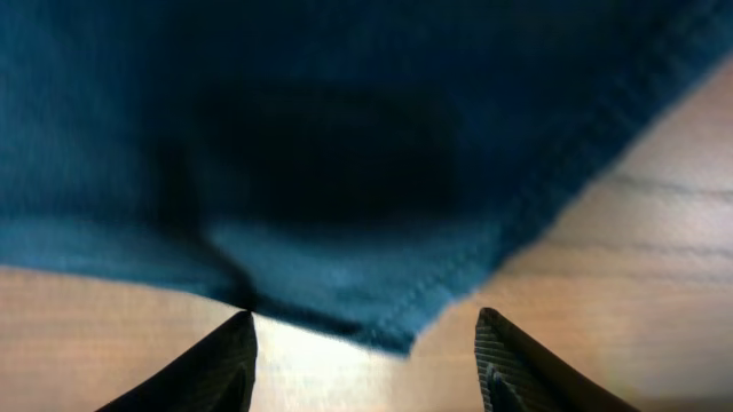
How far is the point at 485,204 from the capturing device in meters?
0.09

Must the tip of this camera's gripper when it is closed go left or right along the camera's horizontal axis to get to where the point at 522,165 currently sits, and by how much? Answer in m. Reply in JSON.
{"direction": "right", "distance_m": 0.035}

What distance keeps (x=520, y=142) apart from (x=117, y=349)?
0.420 ft

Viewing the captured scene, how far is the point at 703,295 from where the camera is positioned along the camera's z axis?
0.12 meters

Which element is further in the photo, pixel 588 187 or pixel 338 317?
pixel 338 317

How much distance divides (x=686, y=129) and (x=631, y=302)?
0.06 meters

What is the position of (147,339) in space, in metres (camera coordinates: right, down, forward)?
(-0.065, 0.041, 0.111)

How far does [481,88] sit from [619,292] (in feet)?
0.28

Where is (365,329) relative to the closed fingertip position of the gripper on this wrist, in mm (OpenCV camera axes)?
(1, 3, 18)

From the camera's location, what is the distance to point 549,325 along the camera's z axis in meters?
0.12

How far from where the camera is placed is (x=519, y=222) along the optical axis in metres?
0.09

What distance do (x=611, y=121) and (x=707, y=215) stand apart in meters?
0.05

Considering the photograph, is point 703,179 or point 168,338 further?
point 168,338

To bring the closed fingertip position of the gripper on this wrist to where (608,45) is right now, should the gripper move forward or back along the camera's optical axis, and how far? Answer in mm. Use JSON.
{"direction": "back", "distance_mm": 29}

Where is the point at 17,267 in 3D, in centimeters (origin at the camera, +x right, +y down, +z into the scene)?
(-8.7, 1.6, 9.3)

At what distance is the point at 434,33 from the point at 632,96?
0.04 metres

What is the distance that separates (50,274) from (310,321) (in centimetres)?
6.9

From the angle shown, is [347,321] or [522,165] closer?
[522,165]

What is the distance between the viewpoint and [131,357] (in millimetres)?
116

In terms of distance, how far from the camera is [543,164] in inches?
3.21

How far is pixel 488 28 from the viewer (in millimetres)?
63

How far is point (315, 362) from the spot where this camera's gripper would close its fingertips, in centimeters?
3.7

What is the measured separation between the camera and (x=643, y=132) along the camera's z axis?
0.260 ft

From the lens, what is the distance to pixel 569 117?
0.07 m

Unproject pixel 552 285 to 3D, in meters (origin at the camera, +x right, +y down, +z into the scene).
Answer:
(0.055, 0.024, 0.108)
